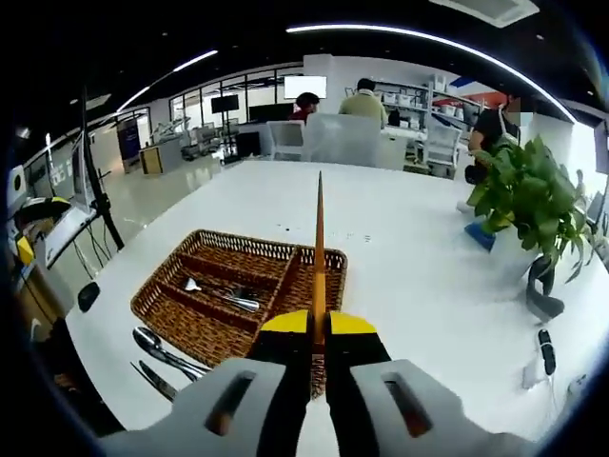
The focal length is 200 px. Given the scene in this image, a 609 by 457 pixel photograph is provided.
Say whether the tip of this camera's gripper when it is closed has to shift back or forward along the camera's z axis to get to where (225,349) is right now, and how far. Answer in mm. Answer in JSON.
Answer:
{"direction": "forward", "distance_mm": 108}

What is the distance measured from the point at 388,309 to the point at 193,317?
13.66 inches

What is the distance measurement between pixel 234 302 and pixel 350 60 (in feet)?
16.413

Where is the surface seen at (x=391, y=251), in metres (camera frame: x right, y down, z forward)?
(0.185, 0.069, 0.453)

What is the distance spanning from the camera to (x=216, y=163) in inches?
163.60

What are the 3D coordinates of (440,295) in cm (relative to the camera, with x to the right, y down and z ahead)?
(25.8, 14.9, 33.5)

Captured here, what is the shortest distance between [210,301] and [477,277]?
592mm

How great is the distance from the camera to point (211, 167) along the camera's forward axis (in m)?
3.947

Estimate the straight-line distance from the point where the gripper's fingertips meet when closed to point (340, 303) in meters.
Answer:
0.169

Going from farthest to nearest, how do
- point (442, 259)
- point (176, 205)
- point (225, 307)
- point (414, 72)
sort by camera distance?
point (414, 72) > point (176, 205) > point (442, 259) > point (225, 307)

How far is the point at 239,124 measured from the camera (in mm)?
4210

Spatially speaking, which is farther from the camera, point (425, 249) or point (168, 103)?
point (168, 103)

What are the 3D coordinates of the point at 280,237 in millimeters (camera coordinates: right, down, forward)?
(-83, 35, 484)

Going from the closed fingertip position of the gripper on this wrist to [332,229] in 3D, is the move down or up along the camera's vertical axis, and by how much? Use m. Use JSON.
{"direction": "up", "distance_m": 0.038}

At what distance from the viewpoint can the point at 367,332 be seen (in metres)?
0.085

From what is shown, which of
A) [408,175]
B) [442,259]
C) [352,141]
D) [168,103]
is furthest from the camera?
[168,103]

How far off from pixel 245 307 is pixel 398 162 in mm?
2841

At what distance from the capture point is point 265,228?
51.9cm

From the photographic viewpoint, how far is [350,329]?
8.8 cm

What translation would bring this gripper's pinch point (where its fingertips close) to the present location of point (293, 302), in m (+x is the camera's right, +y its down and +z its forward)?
(-0.046, 0.078, 0.190)

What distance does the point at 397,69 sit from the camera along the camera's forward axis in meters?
3.171

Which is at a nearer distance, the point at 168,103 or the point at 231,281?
the point at 231,281

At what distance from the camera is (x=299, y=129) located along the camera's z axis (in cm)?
183.7

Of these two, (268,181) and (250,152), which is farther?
(250,152)

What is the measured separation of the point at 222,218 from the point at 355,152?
0.810 meters

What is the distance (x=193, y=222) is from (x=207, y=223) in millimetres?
57

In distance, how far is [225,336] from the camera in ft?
0.838
